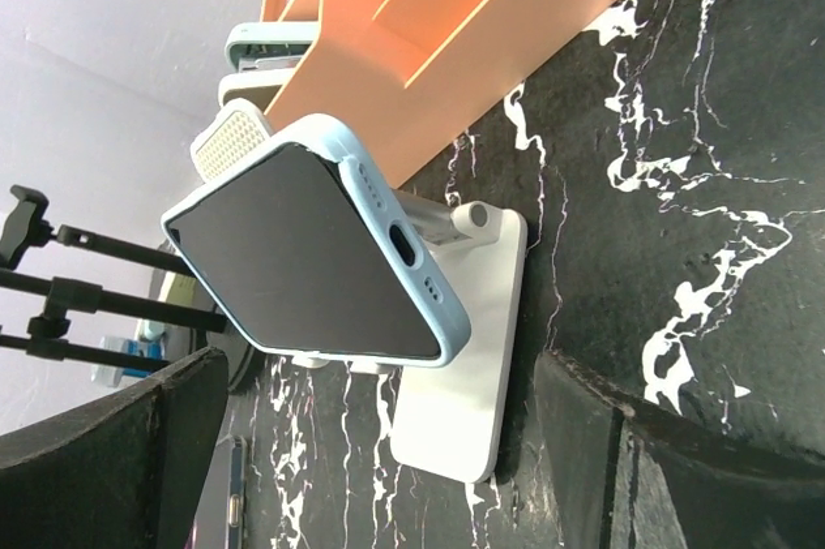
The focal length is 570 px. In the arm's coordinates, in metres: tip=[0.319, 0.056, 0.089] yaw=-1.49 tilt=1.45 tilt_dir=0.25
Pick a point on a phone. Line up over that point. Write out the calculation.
Phone: pixel (298, 243)
Going straight down, the gripper lands at: (425, 372)
Offset right in the image ≈ -0.012 m
Offset up in the image ≈ 0.036 m
Image right, in the arm's axes = (cos(yaw), sin(yaw)) = (cos(-1.49), sin(-1.49)) = (0.081, -0.997)
Image up, in the arm's axes = (-sin(yaw), cos(yaw)) = (0.997, 0.081)
Move = offset right · image right + offset up · image up = -0.012 · (0.081, -0.997) + 0.036 · (0.997, 0.081) = (0.035, 0.015) m
Goal = tip + move = (0.319, 0.056) + (0.035, 0.015) = (0.354, 0.071) m
Length of the move = √(0.035² + 0.015²) = 0.038 m
Lined up already (within 0.02 m)? 0.038 ≥ 0.02, so no
